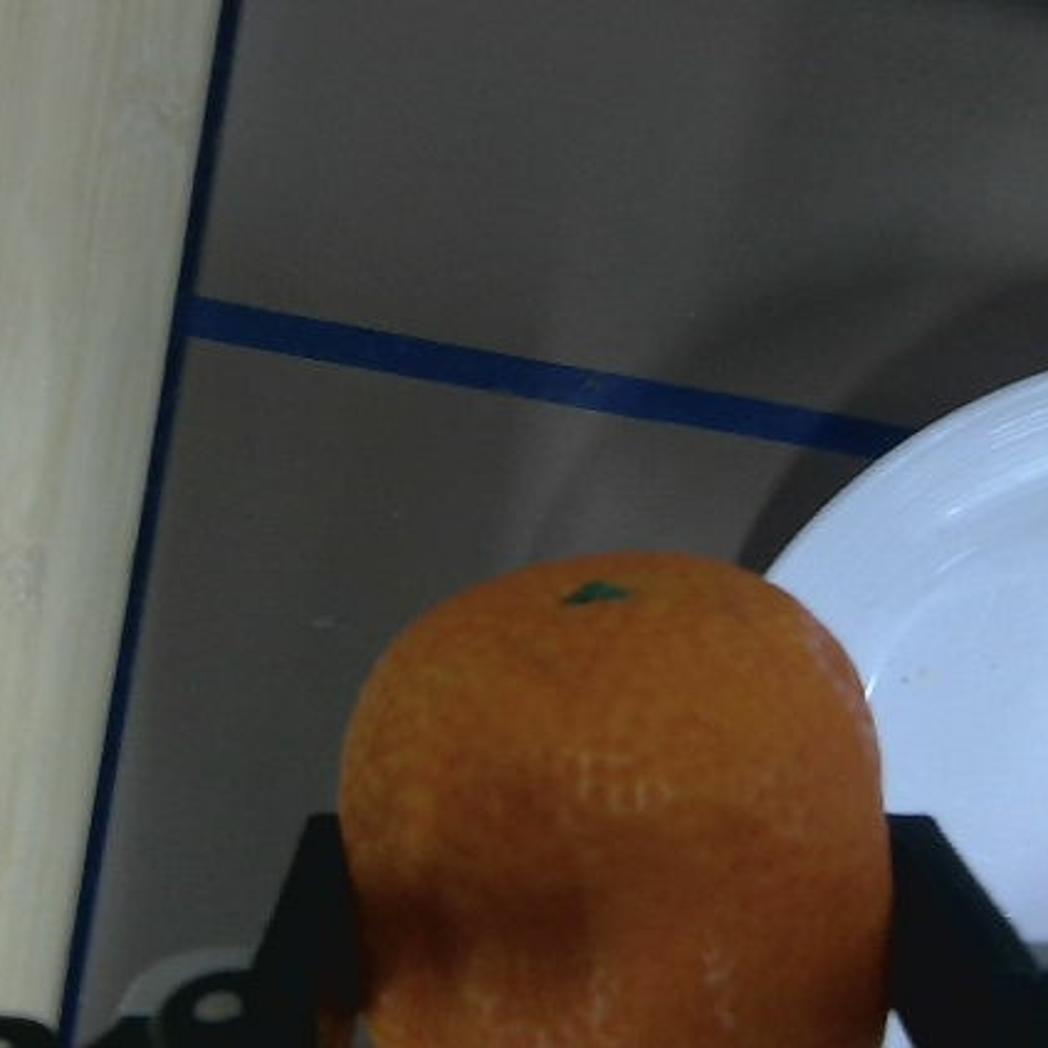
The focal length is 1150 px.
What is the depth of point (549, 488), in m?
0.291
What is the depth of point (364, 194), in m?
0.262
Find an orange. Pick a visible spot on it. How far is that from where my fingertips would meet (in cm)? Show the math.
Where the fingertips would meet: at (612, 870), depth ≈ 16.0 cm
Orange: at (619, 836), depth ≈ 12.7 cm
Ahead = object depth − fingertip depth = 12.7 − 16.0 = -3.3 cm
Right of the fingertips ≈ -0.2 cm
Down from the fingertips ≈ -1.6 cm
Distance = √(ahead² + right² + down²) = √((-3.3)² + (-0.2)² + (-1.6)²) = 3.7 cm
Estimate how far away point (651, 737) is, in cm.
13.2
